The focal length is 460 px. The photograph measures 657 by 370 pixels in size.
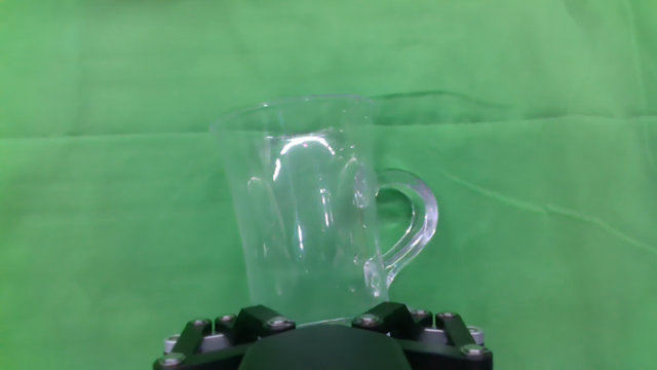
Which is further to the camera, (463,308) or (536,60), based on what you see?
(536,60)

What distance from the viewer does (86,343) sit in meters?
0.28

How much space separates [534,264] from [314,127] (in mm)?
159

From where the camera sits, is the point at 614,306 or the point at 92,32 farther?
the point at 92,32

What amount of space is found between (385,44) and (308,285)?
162 mm

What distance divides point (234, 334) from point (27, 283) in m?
0.19

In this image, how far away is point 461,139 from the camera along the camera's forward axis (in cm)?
29.6

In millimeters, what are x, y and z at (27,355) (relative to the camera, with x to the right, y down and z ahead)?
(-180, 103, 274)

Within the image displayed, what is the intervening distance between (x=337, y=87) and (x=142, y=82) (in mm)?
125

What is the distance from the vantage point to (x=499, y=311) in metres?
0.28

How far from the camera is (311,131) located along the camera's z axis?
29.2cm

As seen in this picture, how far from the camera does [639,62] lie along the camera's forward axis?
303mm

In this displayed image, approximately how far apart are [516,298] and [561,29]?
0.18m

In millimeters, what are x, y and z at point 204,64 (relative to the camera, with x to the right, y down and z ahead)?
(-82, -75, 301)

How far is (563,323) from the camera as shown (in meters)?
0.28

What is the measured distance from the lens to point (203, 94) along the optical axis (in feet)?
0.98

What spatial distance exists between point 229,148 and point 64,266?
12.1cm

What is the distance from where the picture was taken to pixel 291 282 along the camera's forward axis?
0.28 meters

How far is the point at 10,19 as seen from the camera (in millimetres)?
303

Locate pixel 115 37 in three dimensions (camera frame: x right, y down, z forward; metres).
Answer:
(-0.140, -0.093, 0.302)
